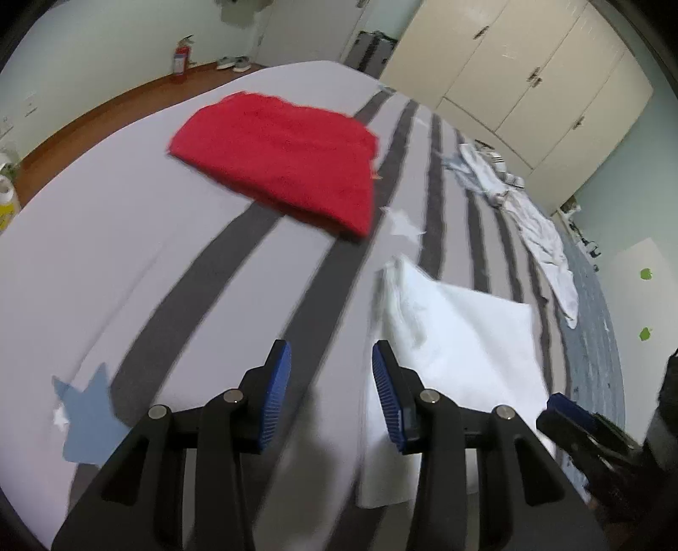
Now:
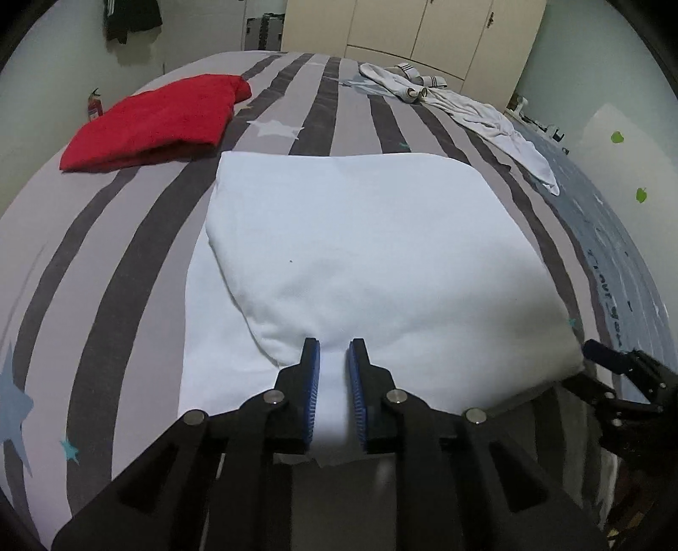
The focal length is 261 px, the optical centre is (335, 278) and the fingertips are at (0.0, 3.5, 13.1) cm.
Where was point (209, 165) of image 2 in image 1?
[354, 253]
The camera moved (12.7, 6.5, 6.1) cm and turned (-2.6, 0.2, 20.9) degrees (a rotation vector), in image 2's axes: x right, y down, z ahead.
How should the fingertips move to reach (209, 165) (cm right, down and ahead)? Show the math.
In image 1: (354, 253)
Lens distortion: too large to triangulate
Depth ~ 20.9 cm
Right of the camera ~ -11.8 cm
Down from the camera ~ -10.6 cm
Offset = (right, down, depth) - fingertips = (-11.8, -10.6, 20.9) - (0.0, 3.5, 13.1) = (-11.8, -14.1, 7.8) cm
Between the fingers? no
